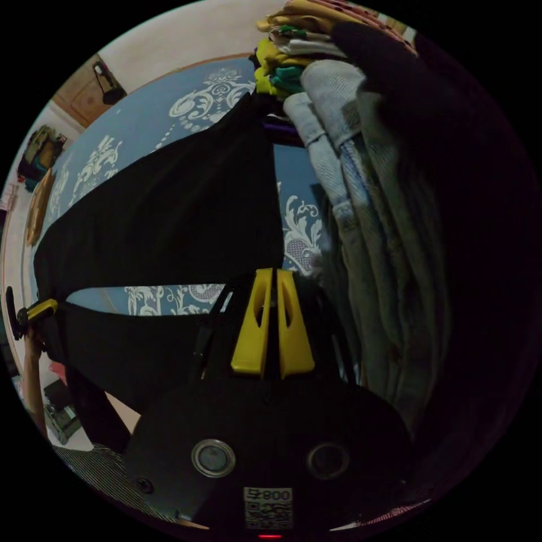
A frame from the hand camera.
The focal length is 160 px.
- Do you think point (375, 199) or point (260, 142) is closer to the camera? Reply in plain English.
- Checking point (375, 199) against point (260, 142), the one with less depth is point (375, 199).
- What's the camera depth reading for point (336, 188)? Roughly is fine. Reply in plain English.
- In this image, the depth of point (336, 188) is roughly 6 cm.
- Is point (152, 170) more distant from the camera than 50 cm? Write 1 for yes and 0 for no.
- 0
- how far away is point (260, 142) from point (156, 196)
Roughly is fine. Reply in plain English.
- The actual distance between point (156, 196) and point (260, 142) is close to 18 cm.
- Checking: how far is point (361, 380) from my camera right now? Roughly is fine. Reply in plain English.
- Relative to the camera, point (361, 380) sits at a depth of 14 cm.
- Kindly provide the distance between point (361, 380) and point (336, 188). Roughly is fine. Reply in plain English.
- Between point (361, 380) and point (336, 188), the distance is 19 cm.
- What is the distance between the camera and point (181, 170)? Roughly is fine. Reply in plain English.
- The estimated depth of point (181, 170) from the camera is 19 cm.
